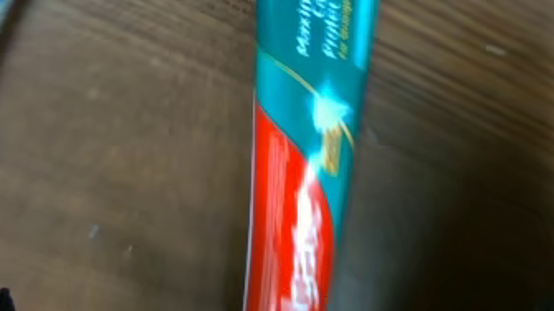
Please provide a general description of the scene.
A glossy teal and red toothpaste package with white lettering lies on a brown, wood-grained surface. The image is blurry, and bright reflections appear on the packaging. A few small pale specks are scattered on the surface around it.
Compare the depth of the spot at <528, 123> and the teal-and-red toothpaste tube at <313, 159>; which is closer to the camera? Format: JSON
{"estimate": "teal-and-red toothpaste tube at <313, 159>"}
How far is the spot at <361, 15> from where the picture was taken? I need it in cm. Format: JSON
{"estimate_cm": 12.4}
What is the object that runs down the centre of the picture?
A toothpaste package
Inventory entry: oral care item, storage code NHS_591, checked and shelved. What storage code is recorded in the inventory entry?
The recorded storage code is NHS_591.
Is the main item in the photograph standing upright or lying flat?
Lying flat
